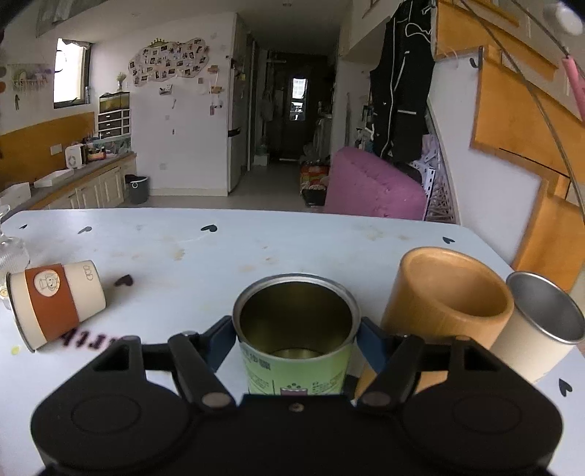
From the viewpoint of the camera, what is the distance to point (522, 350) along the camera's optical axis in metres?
0.121

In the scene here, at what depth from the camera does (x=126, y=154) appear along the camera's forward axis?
217.3 cm

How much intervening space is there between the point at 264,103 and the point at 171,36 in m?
1.868

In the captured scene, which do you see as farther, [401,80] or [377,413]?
[401,80]

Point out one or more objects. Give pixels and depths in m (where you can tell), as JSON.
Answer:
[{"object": "green printed metal cup", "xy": [296, 341], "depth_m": 0.172}, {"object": "cream steel cup", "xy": [541, 326]}, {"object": "orange cup", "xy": [446, 297]}]

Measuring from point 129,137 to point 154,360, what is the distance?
2987 millimetres

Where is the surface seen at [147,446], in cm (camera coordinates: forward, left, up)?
(3.5, 2.8, -3.6)

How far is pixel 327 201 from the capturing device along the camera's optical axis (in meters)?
1.270

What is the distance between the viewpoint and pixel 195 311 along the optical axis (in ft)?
0.805

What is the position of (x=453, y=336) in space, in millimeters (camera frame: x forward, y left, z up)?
(96, -64, -34)

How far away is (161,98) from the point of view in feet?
6.797

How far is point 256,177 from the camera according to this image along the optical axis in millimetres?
3231

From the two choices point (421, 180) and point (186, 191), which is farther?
point (186, 191)

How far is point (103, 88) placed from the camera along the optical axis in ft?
6.252

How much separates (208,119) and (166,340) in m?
2.527

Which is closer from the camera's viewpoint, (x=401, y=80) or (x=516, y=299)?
(x=516, y=299)

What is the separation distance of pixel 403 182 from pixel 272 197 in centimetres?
203.6

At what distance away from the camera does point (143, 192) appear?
238.3 cm
